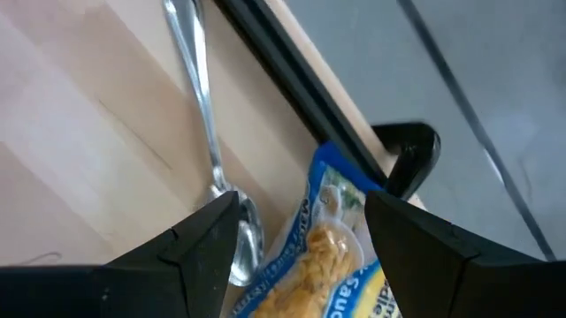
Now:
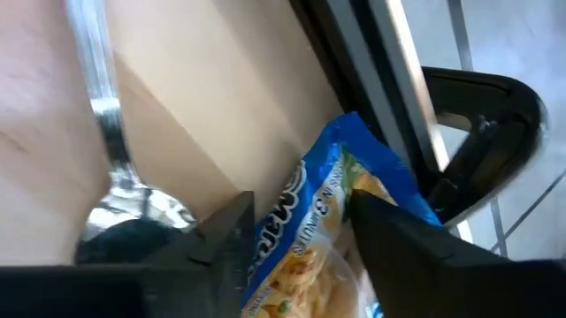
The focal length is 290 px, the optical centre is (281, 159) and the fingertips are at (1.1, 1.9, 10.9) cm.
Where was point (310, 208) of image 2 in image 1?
[316, 202]
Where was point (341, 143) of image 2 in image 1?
[326, 160]
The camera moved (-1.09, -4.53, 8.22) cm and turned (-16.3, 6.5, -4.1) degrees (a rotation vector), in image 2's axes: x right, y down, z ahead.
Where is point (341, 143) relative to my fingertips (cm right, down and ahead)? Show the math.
In image 1: (326, 160)
Lens distortion: small
With the camera's turn undone = (326, 160) rotated by (16.3, -6.5, 4.1) degrees = (296, 78)
Parallax in y = 78 - 143 = -65 px
Pixels from centre = 78 - 159 = -81 px
Depth = (focal length * move down - pixels from centre * move ahead) / parallax = (290 * (-4.53) - (-81) * 8.22) / (-65) = (-1313.7 - (-665.82)) / (-65) = -647.88 / (-65) = 10.0 cm
Right of the camera = (x - centre x) * depth / focal length = (341 - 281) * 10.0 / 290 = 2.1 cm
Down from the camera = (y - centre y) * depth / focal length = (143 - 159) * 10.0 / 290 = -0.6 cm
Offset = (right, down, depth) - fingertips = (2.1, -0.6, 10.0) - (1.1, 1.9, 10.9) = (1.0, -2.5, -0.9) cm
Between the fingers? no
